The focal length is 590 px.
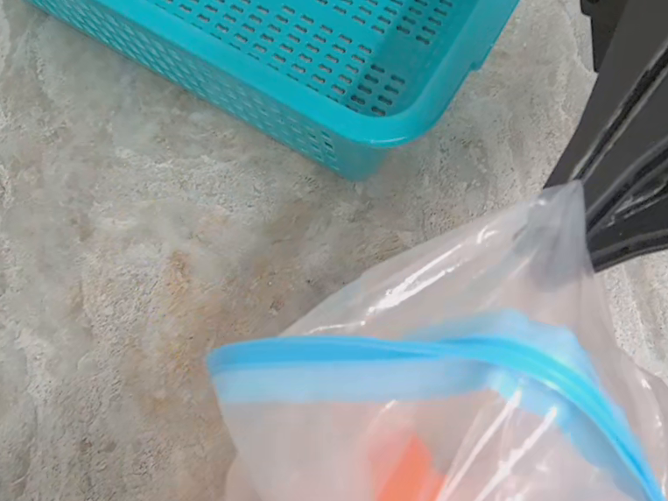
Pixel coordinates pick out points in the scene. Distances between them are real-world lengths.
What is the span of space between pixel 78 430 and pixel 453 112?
0.915 feet

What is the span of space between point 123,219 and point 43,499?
144mm

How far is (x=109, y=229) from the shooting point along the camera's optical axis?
35.0 centimetres

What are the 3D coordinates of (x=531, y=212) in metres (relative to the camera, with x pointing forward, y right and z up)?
(0.131, 0.045, 0.008)

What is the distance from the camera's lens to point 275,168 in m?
0.365

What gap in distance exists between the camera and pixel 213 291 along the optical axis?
336 millimetres

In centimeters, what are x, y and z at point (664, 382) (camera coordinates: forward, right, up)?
(31.5, 18.4, -6.9)

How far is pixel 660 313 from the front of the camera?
0.330m

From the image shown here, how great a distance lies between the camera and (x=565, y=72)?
392mm

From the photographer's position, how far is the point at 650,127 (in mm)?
143

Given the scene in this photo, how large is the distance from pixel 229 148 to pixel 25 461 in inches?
7.63

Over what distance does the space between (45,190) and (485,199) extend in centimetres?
26.5

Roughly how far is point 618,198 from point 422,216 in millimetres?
207

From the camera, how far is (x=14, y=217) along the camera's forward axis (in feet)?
1.161

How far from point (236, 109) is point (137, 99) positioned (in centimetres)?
7.2

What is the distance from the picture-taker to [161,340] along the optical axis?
0.326m

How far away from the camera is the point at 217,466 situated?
0.991 ft

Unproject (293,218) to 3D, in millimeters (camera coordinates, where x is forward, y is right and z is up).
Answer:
(352, -24, 17)
